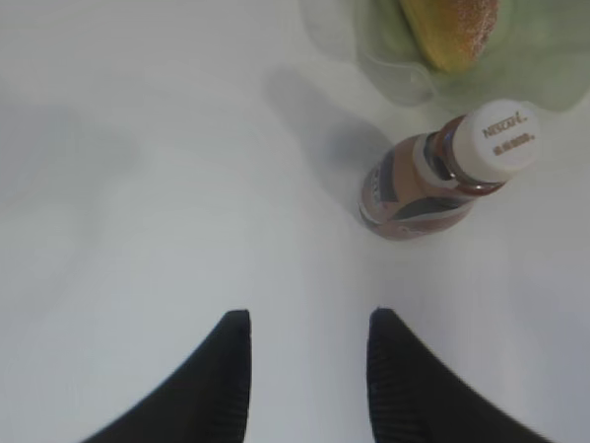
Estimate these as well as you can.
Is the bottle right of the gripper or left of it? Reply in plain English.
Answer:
Right for the bottle.
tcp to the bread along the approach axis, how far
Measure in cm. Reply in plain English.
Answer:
24.6 cm from the fingertips.
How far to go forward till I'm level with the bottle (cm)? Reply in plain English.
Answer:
Roughly 13.3 cm.
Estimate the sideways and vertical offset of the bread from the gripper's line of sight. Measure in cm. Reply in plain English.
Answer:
9.6 cm to the right and 7.4 cm up should do it.
